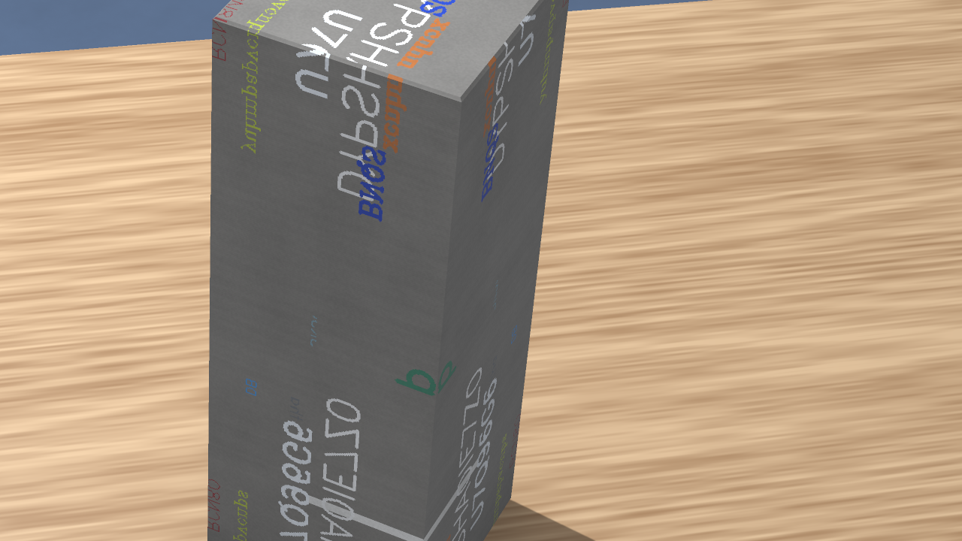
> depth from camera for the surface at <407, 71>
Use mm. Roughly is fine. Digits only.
652
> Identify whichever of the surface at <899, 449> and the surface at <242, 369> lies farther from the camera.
surface at <899, 449>
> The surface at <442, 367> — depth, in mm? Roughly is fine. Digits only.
707
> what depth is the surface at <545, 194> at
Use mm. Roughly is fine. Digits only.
747
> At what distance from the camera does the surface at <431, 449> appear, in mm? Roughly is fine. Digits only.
724
